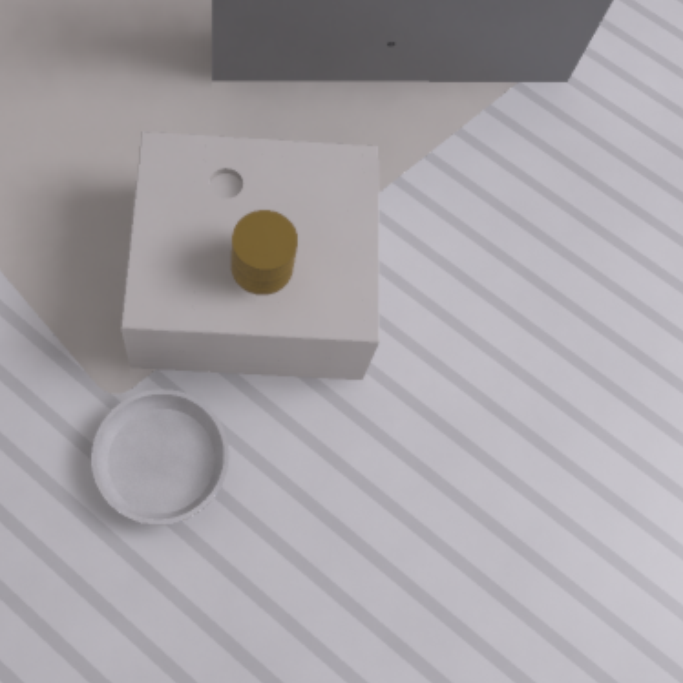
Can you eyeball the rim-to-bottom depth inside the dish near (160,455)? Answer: 0.9 centimeters
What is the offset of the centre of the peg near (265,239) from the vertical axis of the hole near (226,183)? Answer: 4.5 centimeters
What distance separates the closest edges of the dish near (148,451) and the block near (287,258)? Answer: 1.4 centimeters
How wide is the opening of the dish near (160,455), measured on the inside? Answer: 5.7 centimeters
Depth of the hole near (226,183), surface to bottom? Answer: 0.5 centimeters
